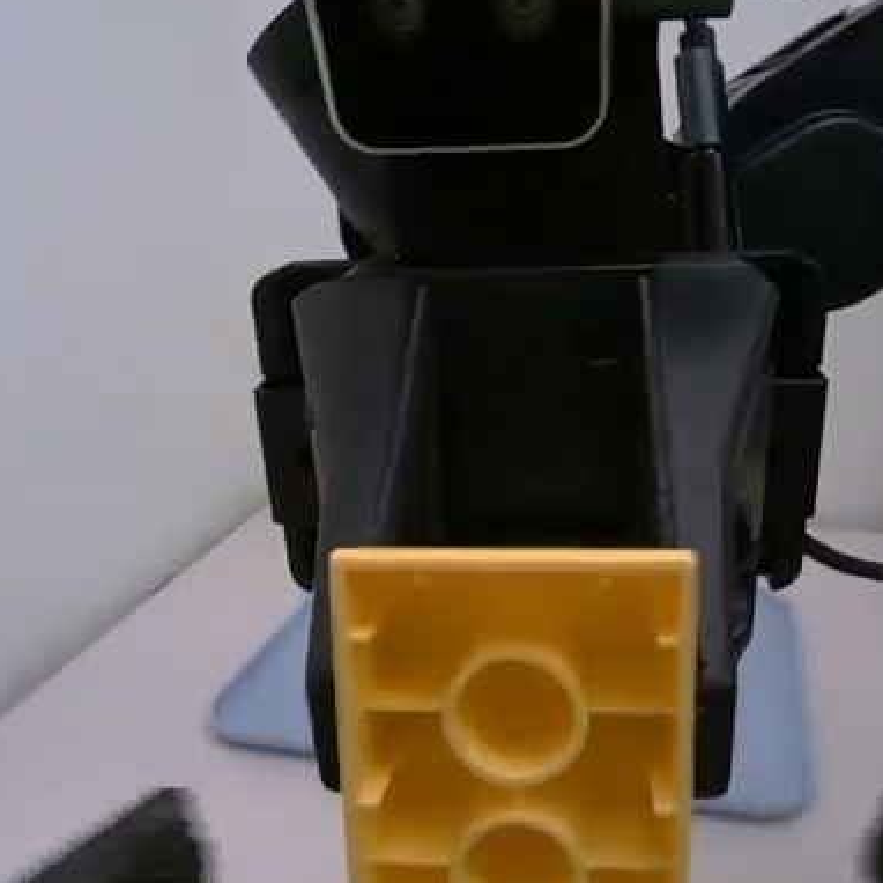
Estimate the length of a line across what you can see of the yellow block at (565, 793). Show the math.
Real size: about 3.1 cm
Edge pixels: (345, 791), (689, 795)
Apparent size = sqrt((689 - 345)^2 + (795 - 791)^2) = 344 px
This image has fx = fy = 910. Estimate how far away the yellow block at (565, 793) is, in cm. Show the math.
Depth = focal length * real size / apparent size = 910 * 3.1 / 344 = 8.2 cm
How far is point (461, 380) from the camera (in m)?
0.15
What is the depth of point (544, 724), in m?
0.08
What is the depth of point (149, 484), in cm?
76.8
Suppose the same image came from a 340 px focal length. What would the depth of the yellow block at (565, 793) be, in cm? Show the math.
Depth = focal length * real size / apparent size = 340 * 3.1 / 344 = 3.1 cm
